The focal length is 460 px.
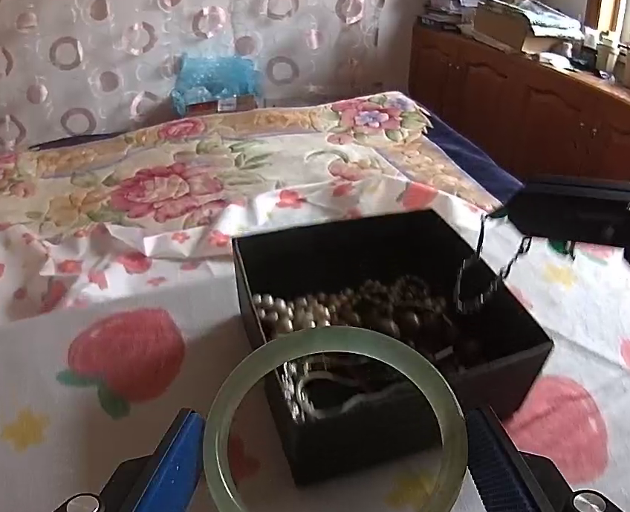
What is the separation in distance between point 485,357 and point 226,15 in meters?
1.959

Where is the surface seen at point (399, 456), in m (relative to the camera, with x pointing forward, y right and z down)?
(0.200, 0.040, 0.095)

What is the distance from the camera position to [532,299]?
30.0cm

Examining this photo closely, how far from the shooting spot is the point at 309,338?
0.133 metres

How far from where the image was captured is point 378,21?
1.966 meters

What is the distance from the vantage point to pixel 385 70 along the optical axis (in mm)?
2130

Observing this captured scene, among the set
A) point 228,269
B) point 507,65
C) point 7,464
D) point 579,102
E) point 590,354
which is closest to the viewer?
point 7,464

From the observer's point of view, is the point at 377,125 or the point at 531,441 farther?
the point at 377,125

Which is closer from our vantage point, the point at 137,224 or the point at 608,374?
the point at 608,374

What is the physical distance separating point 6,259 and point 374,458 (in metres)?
0.842

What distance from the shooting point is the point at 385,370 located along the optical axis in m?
0.227

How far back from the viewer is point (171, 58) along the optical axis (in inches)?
70.53

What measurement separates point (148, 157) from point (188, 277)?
1.851 feet

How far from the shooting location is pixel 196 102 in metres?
1.748

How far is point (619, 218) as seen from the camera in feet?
0.377

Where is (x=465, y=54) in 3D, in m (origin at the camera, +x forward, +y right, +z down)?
(1.781, 0.639, -0.889)

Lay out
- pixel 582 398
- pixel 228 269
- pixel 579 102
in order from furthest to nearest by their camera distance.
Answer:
1. pixel 579 102
2. pixel 228 269
3. pixel 582 398

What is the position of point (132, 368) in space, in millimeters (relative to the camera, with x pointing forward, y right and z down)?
(246, -107, 63)

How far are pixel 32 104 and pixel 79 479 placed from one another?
197.2 centimetres

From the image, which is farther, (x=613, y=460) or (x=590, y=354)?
(x=590, y=354)

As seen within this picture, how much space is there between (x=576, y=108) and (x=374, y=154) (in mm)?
773

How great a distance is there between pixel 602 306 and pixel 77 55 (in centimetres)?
198.9

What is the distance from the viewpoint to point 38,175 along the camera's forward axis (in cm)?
105.9
